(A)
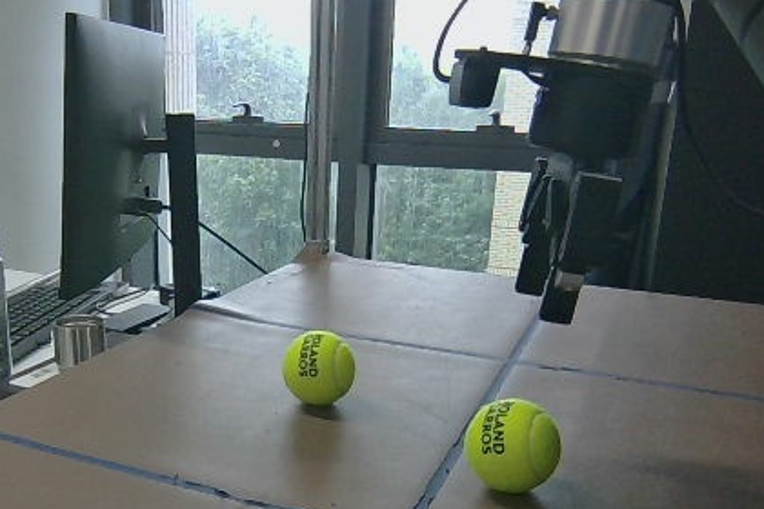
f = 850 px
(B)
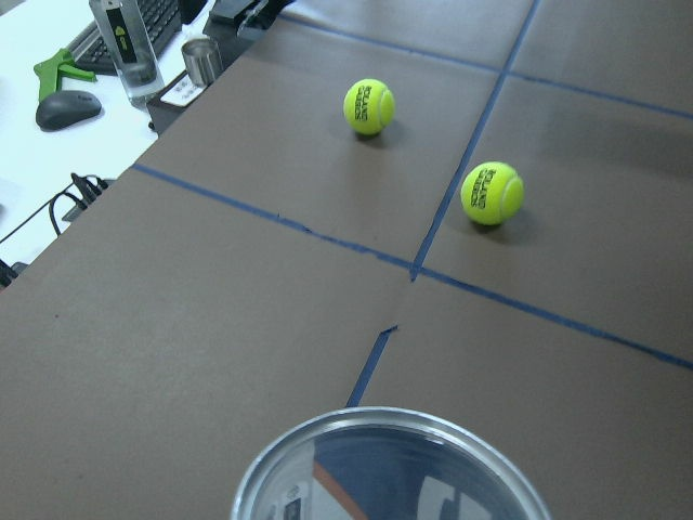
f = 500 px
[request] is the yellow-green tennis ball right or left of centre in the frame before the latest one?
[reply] Right
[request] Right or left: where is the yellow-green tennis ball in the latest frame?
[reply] Right
